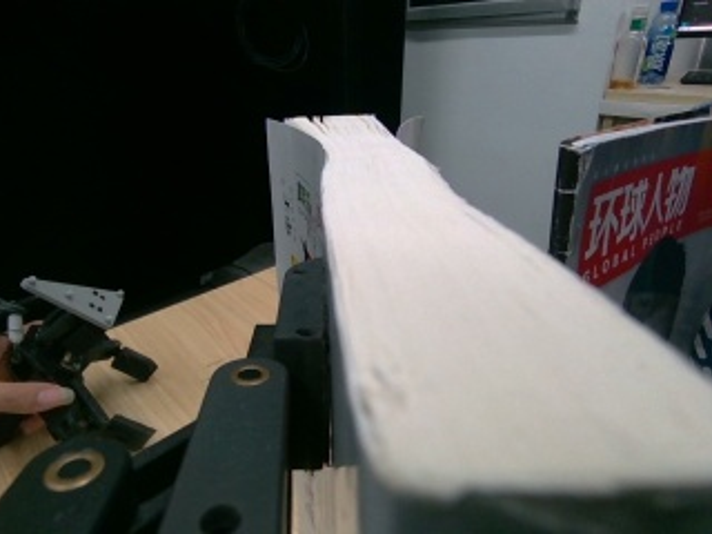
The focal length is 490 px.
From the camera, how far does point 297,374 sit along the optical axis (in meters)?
0.087

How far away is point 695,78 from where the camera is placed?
54.95 inches

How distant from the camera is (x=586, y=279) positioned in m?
0.202

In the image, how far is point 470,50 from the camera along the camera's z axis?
156.7 centimetres

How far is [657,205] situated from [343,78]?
144.3 cm

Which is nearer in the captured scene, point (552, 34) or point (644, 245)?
point (644, 245)

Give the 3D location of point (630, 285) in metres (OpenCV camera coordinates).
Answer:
(0.133, 0.009, 0.242)

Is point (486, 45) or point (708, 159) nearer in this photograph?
point (708, 159)

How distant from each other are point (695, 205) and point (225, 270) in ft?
5.726

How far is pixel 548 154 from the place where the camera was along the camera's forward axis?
1505 mm

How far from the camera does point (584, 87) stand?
54.21 inches

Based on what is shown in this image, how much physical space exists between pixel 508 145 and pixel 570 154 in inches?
59.73

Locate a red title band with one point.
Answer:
[659,219]

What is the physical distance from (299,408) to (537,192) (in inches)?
63.65

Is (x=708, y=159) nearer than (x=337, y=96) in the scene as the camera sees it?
Yes

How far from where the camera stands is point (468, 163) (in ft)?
5.619

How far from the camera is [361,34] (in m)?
1.524

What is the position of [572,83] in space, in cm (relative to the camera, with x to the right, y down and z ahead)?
(60.8, -51.7, 139.0)
